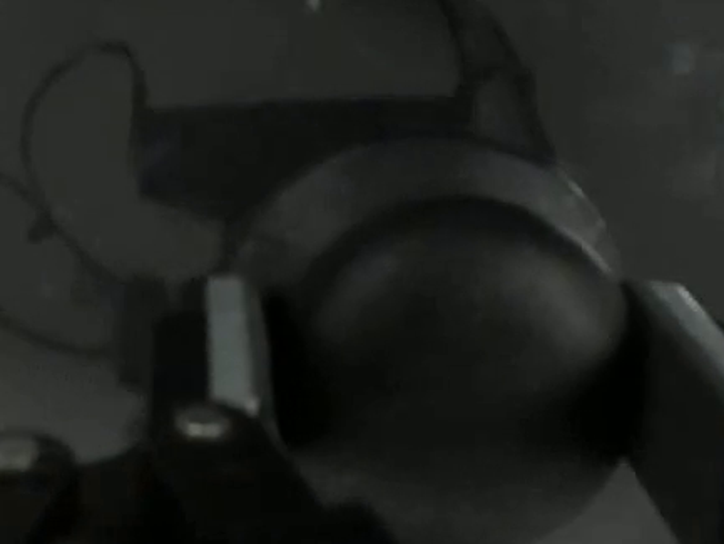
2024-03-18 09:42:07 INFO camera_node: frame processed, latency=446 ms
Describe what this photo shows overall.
This is a dim, blurry, nearly colourless close-up of a large, dark, rounded object between two gripper jaws. A lighter curved band runs around the top of the rounded shape. Behind it are a dark straight-edged shape and a thin cable-like loop on a dark grey background.
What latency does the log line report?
446 ms
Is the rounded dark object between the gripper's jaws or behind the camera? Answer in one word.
Between
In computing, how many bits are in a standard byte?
Eight bits
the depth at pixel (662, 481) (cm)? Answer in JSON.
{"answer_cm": 16.0}
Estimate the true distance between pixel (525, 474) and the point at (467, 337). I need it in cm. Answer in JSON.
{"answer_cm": 2.0}
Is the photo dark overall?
Yes, it's very dark.
